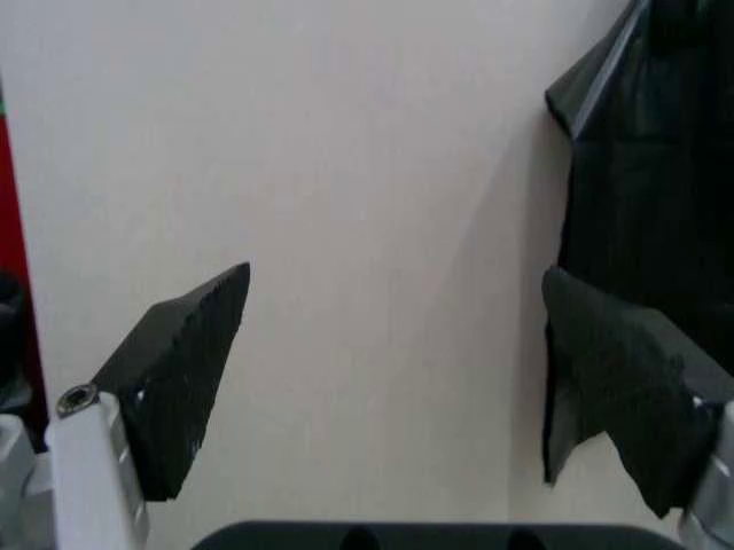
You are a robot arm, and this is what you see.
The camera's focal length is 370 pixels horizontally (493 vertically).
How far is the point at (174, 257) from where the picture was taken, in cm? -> Approximately 34.7 centimetres.
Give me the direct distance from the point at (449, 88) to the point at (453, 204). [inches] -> Approximately 3.2 inches.
